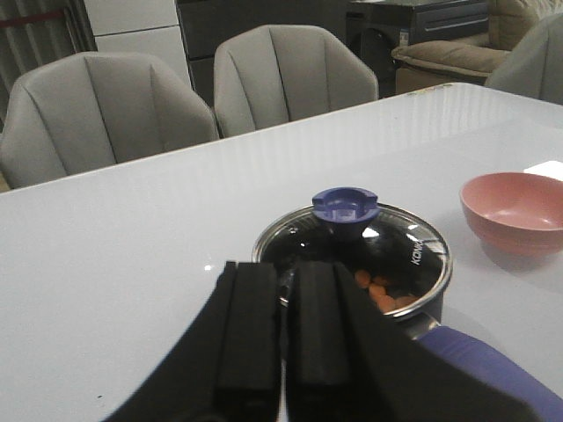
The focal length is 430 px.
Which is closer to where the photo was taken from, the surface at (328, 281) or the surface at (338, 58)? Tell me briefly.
I'd say the surface at (328, 281).
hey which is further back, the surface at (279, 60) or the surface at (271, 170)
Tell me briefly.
It would be the surface at (279, 60).
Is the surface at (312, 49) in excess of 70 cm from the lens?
Yes
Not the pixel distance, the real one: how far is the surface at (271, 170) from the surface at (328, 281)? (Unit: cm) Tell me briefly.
Looks like 66.3 cm.
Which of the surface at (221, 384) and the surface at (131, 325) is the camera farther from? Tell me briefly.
The surface at (131, 325), by depth.
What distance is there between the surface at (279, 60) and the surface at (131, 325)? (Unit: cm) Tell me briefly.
It's about 96.1 cm.
